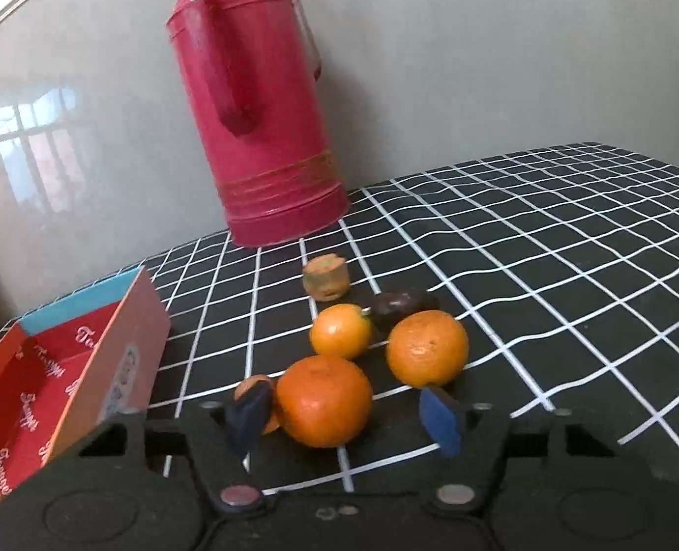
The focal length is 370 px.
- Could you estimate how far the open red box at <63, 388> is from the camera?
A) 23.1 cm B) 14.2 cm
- A
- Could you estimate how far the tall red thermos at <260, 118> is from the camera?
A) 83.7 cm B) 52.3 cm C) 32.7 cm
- C
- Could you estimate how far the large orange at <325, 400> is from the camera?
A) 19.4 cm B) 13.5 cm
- B
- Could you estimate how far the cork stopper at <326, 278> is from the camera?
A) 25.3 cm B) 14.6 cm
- A
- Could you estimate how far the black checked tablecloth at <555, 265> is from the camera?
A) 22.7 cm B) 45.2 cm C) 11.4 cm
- A
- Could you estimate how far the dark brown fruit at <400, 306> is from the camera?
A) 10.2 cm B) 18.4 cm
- B
